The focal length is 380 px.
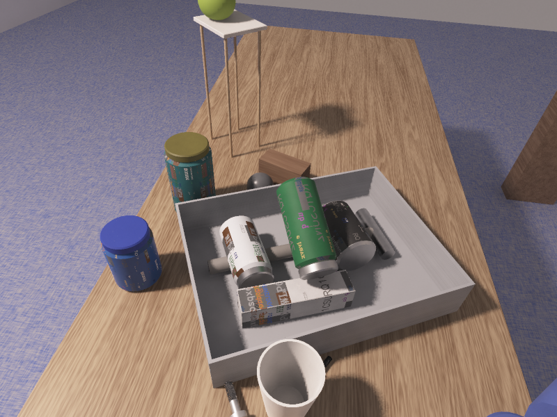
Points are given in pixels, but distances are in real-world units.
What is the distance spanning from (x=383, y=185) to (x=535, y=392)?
1176 millimetres

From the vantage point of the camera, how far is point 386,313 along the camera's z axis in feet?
1.759

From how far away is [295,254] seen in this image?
1.858 ft

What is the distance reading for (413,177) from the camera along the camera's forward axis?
87.2cm

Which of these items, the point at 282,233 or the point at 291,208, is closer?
the point at 291,208

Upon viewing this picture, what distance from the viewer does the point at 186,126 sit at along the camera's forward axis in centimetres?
254.0

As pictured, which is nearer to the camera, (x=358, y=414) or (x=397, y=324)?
(x=358, y=414)

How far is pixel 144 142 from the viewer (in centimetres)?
238.6

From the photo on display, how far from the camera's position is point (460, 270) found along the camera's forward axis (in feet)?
1.927

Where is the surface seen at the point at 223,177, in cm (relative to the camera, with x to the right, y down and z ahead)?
(-12.1, -6.8, 84.3)

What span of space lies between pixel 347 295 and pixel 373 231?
16.4cm

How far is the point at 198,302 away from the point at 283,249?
0.625ft

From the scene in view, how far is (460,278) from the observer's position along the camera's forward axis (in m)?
0.591

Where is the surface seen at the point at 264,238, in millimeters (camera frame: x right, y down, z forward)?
(-27, 55, 714)

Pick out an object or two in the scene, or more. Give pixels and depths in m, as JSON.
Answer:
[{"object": "jar", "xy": [246, 253], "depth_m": 0.604}, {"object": "box", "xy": [294, 299], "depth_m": 0.568}]

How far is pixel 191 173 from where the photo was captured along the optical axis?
0.662 m

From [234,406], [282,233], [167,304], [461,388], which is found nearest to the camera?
[234,406]

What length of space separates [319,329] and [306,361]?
0.049m
